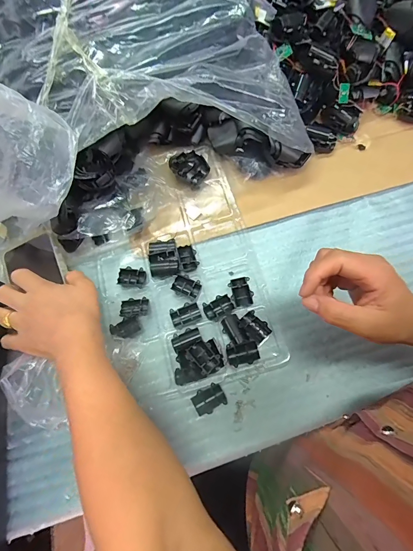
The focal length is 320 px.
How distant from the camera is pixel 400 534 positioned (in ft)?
0.586

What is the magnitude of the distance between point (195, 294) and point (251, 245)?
0.353 ft

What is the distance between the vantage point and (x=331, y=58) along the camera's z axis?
1.570ft

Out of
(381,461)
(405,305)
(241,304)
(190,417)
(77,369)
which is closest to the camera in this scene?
(381,461)

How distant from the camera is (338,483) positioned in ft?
0.753

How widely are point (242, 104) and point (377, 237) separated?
0.256 m

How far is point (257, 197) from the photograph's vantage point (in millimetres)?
484

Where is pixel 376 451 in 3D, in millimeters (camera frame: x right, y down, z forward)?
(125, 130, 239)

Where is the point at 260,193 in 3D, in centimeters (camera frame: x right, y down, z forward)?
(8.1, -12.4, 48.7)

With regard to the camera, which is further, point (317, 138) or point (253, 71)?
point (317, 138)

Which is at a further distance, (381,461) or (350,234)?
(350,234)

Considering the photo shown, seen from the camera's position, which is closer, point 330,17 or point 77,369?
point 77,369

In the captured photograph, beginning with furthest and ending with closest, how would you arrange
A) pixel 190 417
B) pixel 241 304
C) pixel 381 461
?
pixel 241 304, pixel 190 417, pixel 381 461

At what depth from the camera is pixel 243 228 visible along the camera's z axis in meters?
0.465

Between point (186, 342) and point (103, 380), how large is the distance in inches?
4.75

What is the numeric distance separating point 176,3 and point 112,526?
0.574 metres

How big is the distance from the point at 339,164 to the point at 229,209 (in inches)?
7.60

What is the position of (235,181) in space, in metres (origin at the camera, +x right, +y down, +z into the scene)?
(0.043, -0.142, 0.492)

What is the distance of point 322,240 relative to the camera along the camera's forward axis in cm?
45.6

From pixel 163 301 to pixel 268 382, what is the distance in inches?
6.64

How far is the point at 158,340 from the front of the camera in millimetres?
412

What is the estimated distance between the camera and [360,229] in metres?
0.457

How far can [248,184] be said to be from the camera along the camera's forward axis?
1.606 feet
